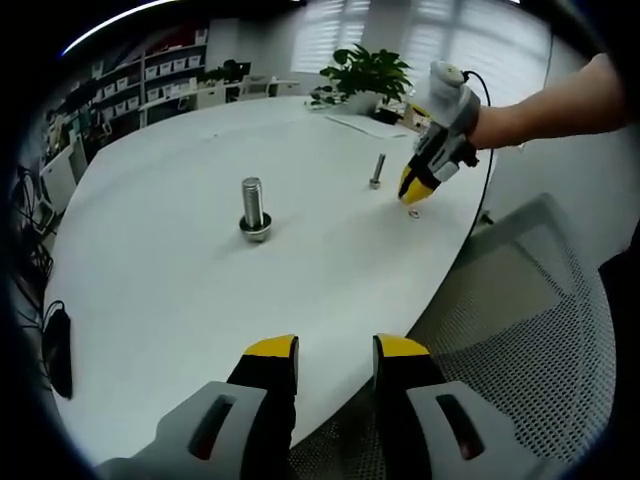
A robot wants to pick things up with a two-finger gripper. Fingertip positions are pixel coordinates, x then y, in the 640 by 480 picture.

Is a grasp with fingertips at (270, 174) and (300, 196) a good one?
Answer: No

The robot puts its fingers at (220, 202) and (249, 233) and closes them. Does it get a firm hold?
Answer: No

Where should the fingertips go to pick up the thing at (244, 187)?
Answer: [[234, 219], [273, 200]]

